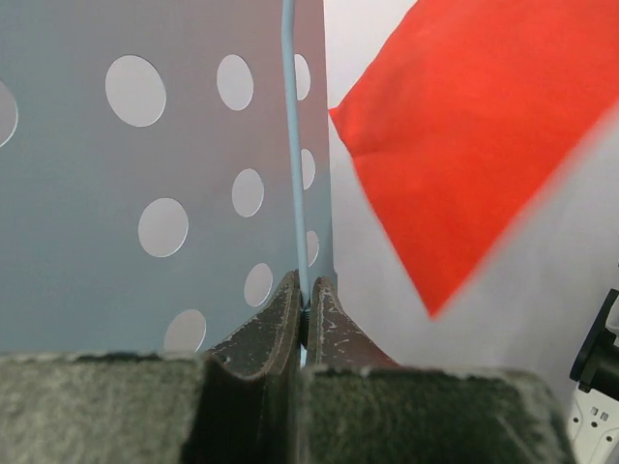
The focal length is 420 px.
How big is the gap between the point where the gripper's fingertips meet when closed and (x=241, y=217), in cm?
4.5

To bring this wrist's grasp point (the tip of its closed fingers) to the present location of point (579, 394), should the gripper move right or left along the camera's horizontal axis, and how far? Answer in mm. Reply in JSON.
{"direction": "right", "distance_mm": 317}

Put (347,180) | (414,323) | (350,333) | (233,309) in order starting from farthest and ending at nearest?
(414,323), (347,180), (233,309), (350,333)

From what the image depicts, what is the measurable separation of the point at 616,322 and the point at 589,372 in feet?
0.242

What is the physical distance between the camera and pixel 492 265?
2.013 ft

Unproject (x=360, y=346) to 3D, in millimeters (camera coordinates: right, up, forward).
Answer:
(10, -23, 84)

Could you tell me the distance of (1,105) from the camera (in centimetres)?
9.8

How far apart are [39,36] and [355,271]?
1.895ft

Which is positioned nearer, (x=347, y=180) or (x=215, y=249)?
(x=215, y=249)

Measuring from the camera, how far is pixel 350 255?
2.126ft

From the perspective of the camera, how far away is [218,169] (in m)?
0.159

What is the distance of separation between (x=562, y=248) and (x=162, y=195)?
0.607 metres

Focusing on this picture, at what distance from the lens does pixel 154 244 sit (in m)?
0.140

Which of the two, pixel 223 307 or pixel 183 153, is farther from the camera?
pixel 223 307

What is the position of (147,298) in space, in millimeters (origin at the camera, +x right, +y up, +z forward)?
(-54, -22, 140)

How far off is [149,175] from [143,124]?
1.6 centimetres

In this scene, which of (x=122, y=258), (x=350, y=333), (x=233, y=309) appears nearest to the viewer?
(x=350, y=333)

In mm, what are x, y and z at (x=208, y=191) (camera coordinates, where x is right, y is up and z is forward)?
(-37, 15, 157)

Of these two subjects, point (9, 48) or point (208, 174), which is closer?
point (9, 48)

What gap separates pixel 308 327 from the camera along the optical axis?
0.097m

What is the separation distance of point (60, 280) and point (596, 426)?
56.0 cm

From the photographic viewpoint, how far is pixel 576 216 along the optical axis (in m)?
0.566

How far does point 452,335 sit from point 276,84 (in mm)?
587

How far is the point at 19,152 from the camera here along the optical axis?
0.335 feet

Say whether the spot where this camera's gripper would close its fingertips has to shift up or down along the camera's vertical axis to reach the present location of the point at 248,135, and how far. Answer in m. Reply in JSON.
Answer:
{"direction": "up", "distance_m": 0.057}

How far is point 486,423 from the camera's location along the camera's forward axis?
0.031 meters

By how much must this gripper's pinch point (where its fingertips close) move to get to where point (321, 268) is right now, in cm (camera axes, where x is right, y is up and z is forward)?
(0.6, -0.2, 8.5)
